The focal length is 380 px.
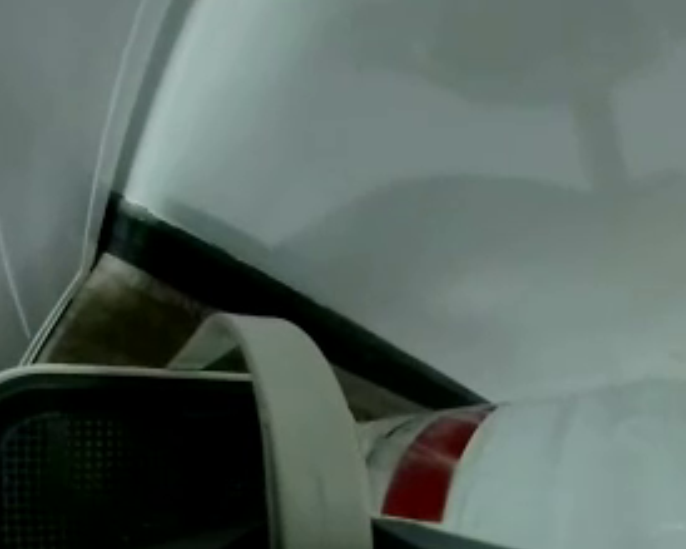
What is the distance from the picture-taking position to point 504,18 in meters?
0.158

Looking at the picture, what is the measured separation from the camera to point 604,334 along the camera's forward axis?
0.338 meters

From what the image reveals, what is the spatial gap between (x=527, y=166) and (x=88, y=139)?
9.39 inches

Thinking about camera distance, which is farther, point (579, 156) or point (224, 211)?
point (224, 211)

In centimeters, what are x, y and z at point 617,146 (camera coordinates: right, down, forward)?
(15.8, -7.8, 19.5)

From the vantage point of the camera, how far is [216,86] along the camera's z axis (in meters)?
0.205

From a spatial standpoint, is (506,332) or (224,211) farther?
(506,332)

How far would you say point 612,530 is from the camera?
0.145m

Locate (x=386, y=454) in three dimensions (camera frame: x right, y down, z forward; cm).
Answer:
(3.7, 14.3, 28.0)

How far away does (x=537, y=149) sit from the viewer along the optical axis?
20.9 centimetres

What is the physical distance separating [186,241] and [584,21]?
31.4cm

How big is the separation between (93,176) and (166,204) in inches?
3.86

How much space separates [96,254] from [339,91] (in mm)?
285

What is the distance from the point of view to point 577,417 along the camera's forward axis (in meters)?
0.202

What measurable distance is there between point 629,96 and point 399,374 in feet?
1.250

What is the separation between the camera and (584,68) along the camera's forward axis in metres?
0.167

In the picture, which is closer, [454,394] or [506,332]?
[506,332]

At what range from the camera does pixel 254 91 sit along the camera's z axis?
20.7 centimetres

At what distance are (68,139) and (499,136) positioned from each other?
217mm

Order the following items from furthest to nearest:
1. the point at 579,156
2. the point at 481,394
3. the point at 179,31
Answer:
1. the point at 481,394
2. the point at 579,156
3. the point at 179,31

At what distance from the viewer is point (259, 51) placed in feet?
0.614

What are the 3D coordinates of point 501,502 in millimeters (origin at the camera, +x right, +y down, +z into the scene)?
(96, 129, 188)

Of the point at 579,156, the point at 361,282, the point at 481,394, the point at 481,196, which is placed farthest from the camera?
the point at 481,394
